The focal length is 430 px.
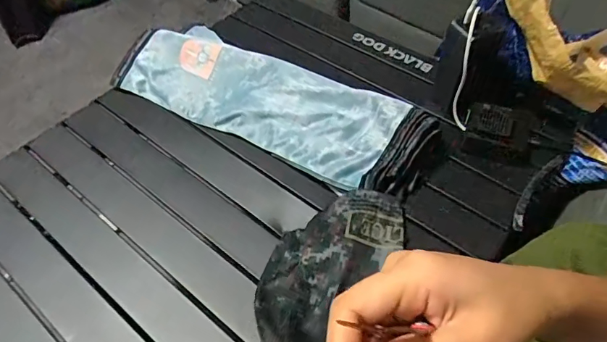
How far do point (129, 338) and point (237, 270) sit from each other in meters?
0.13

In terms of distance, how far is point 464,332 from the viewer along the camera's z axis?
18.7 centimetres

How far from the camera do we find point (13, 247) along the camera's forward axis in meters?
0.51

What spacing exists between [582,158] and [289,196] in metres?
0.40

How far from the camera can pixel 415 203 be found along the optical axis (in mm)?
533

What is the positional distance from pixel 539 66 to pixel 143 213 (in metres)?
0.53

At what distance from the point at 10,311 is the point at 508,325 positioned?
498 millimetres

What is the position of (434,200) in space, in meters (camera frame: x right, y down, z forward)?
(0.164, 0.037, 0.535)

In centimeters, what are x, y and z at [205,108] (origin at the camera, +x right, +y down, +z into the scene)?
(-14.5, -9.3, 63.0)

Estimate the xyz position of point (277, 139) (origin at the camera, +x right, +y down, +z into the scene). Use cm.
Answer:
(-3.5, -4.3, 58.0)

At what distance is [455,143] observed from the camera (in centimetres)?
56.9

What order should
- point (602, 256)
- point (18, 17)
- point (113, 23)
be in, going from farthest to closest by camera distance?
point (113, 23)
point (18, 17)
point (602, 256)

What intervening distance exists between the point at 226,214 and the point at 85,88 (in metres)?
0.95

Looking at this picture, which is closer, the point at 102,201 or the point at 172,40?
the point at 102,201

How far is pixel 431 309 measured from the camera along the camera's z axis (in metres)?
0.19

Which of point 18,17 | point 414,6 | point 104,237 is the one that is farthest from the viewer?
point 18,17

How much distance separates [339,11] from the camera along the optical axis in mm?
1194

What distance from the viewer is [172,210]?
1.768 feet

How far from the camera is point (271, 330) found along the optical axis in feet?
1.29

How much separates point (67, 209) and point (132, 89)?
21.5 cm

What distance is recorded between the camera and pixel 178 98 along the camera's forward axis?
638 mm

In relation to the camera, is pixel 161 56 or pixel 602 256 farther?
pixel 161 56

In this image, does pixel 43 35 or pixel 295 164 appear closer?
pixel 295 164
